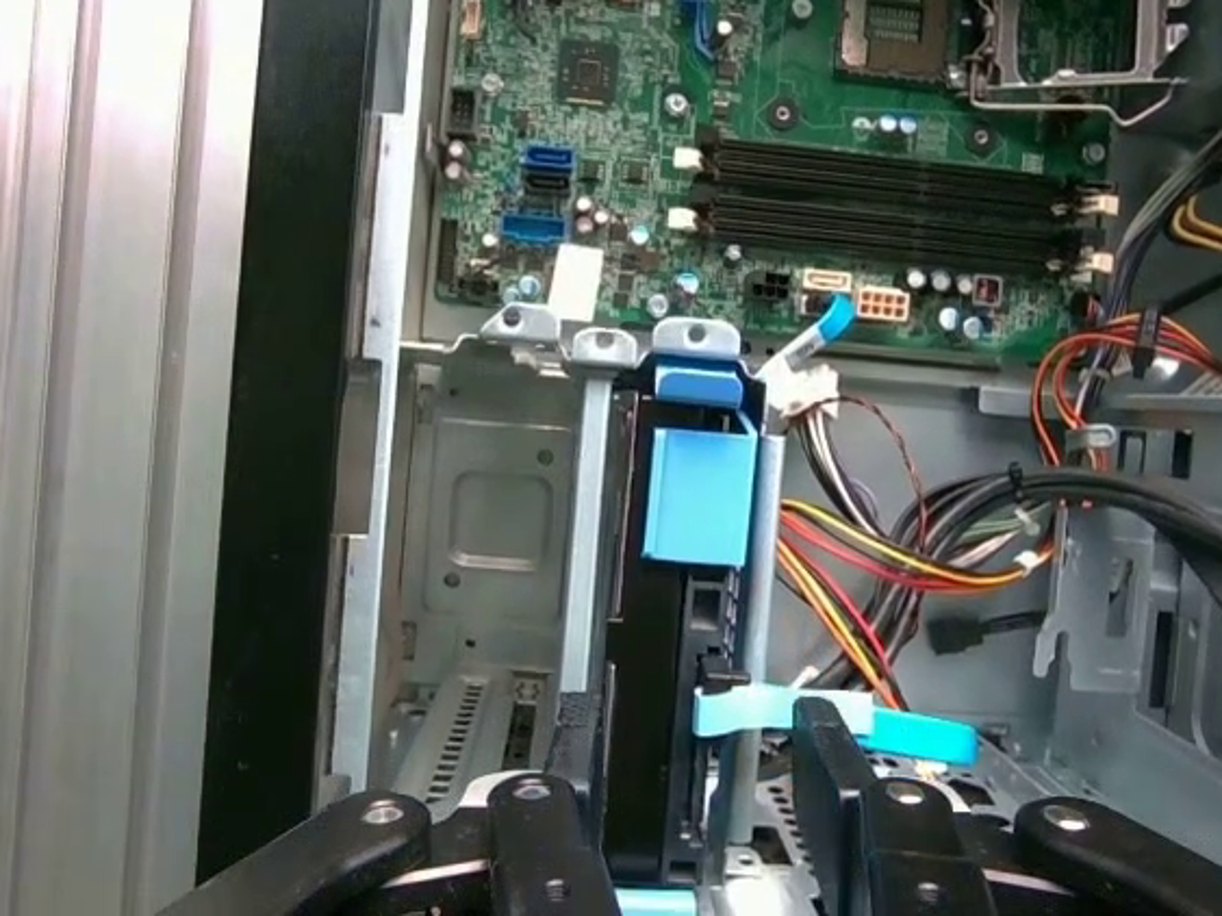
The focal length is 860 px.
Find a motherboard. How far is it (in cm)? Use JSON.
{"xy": [715, 113], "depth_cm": 30.5}
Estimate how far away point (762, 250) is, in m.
0.31
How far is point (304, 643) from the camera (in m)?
0.15
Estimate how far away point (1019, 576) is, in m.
0.27
